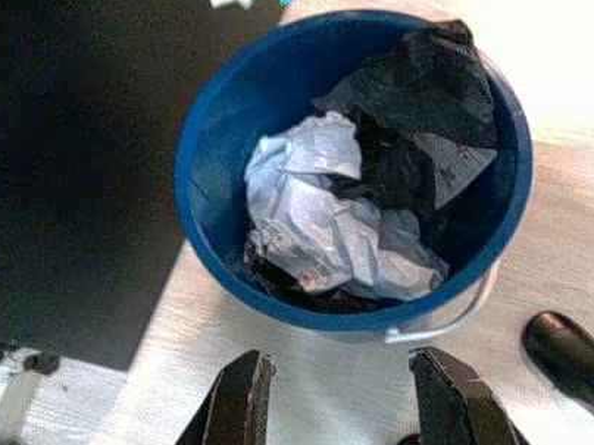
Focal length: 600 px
From the camera, how far is the point at 478,91? Answer in centimetres.
51.1 centimetres
Is the point at 532,298 more in the foreground than the point at 243,268?
no
Find the distance between the point at 477,339 and the camera. Answer in centimetres.
69.4 centimetres
distance from camera to the point at 527,331? Answer in centimetres.
67.1 centimetres
depth from camera for the point at 537,332
Answer in centimetres.
65.8 centimetres
Say whether the point at 246,209 is located less than 120 centimetres from the camera that shot this.
yes
